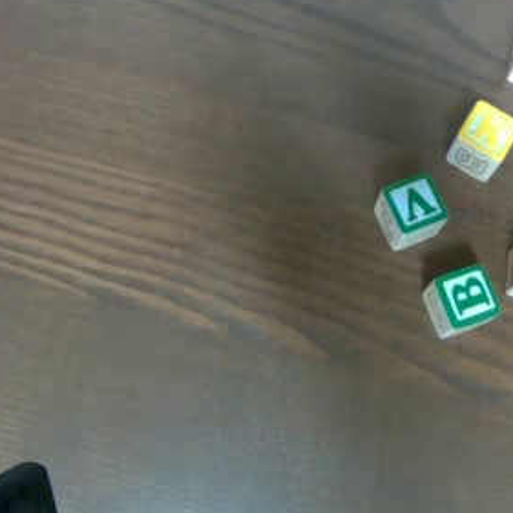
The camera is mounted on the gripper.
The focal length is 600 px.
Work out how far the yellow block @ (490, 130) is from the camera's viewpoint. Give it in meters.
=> 0.347 m, roughly.
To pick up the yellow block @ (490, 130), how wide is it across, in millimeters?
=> The yellow block @ (490, 130): about 30 mm.
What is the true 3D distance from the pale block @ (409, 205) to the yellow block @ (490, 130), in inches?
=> ~2.7 in
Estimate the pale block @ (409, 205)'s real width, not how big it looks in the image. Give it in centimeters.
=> About 3.8 cm across.
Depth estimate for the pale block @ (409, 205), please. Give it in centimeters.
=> Its depth is about 33.1 cm.
